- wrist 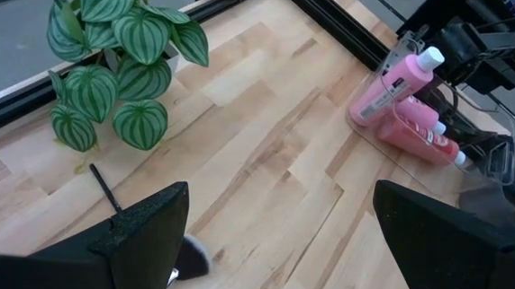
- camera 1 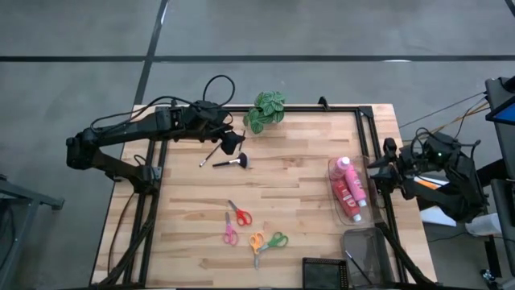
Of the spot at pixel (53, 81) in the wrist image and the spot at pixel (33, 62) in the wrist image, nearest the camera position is the spot at pixel (53, 81) in the wrist image.
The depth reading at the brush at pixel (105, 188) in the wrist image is 32.6cm.
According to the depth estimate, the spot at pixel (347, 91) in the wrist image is 54.6cm from the camera.
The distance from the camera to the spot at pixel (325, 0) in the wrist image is 62.0cm.
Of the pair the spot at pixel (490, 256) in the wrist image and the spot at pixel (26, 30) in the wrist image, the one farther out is the spot at pixel (26, 30) in the wrist image.
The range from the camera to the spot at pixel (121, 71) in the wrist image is 30.3cm.
